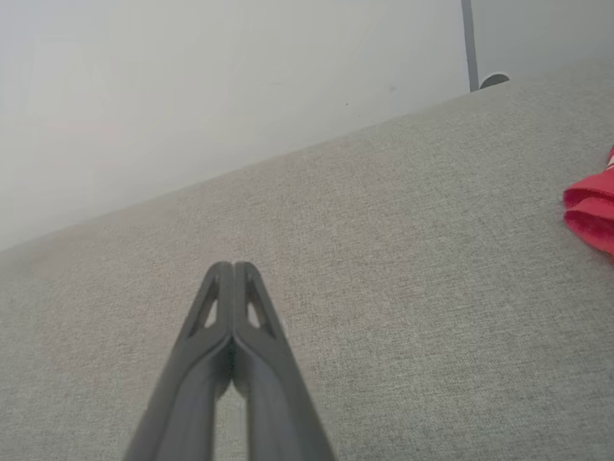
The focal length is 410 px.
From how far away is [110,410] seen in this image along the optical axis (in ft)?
0.761

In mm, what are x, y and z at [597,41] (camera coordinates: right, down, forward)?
(401, -264, 624)

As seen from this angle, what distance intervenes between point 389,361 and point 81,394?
188 millimetres

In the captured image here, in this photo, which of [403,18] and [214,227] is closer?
[214,227]

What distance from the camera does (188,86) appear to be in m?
0.565

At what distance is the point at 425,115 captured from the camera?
16.15 inches

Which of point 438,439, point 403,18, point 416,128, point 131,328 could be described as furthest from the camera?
point 403,18

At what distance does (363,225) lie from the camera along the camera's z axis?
11.50 inches

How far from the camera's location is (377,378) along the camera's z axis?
0.691 ft

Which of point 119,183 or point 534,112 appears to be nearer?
point 534,112

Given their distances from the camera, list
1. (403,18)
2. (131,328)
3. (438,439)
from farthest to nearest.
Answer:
(403,18) > (131,328) > (438,439)

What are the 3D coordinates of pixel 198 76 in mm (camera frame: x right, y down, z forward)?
(-152, -220, 560)

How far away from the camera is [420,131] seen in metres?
0.378

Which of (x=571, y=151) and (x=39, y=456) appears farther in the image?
(x=571, y=151)

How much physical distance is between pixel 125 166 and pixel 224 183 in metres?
0.307

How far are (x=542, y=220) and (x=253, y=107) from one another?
0.437 m

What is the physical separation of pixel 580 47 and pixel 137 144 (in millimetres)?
654

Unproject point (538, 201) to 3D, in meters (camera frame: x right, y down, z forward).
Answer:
(0.134, -0.018, 0.269)

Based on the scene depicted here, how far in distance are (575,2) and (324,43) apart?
13.16 inches

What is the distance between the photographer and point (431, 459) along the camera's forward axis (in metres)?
0.182

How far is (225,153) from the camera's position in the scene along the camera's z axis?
2.092 feet

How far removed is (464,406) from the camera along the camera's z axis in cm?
19.3

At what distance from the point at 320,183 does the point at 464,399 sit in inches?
7.87
